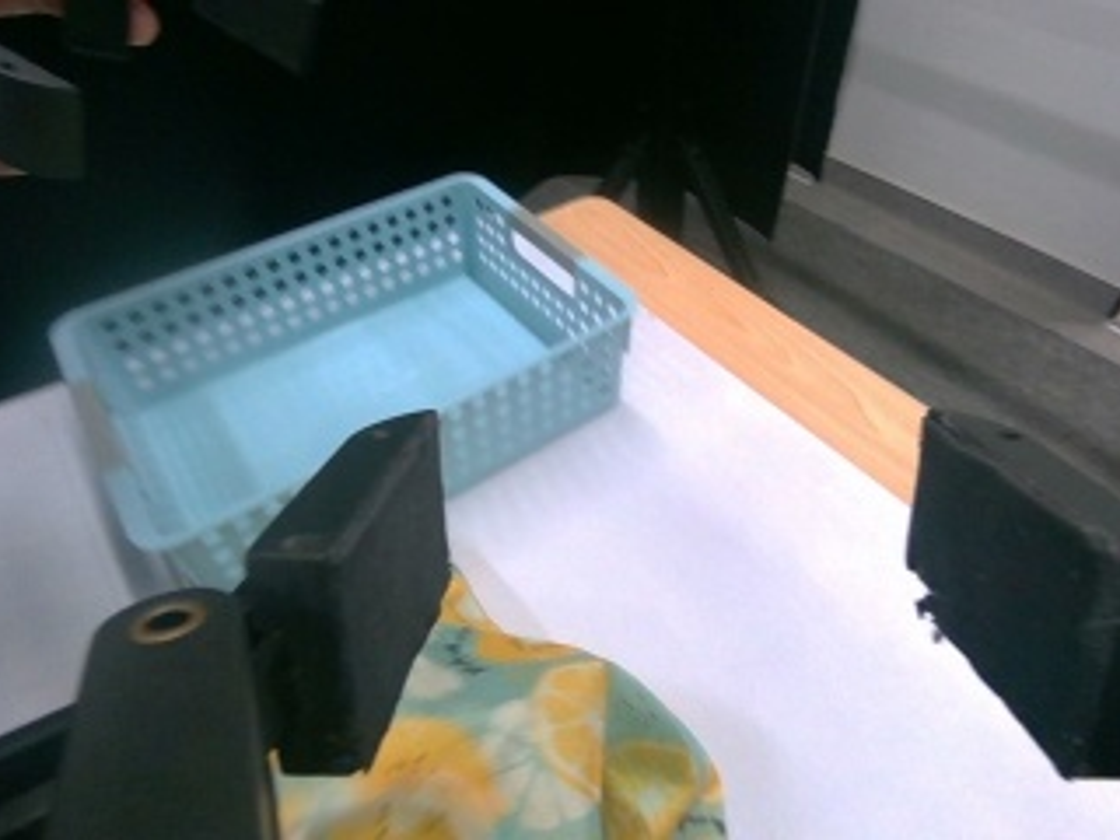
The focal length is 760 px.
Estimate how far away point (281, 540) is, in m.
0.070
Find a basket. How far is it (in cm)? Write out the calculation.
Position in the image: (537, 376)
Edges: (93, 468), (618, 281)
Size in pixels = sqrt((618 - 93)^2 + (468 - 281)^2) = 557 px
Physical size: about 29.8 cm
Depth = focal length * physical size / size in pixels = 760 * 29.8 / 557 = 40.7 cm
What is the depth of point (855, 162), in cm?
185.8
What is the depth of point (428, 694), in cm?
26.7
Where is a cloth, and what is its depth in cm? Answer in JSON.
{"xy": [537, 736], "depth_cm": 25.2}
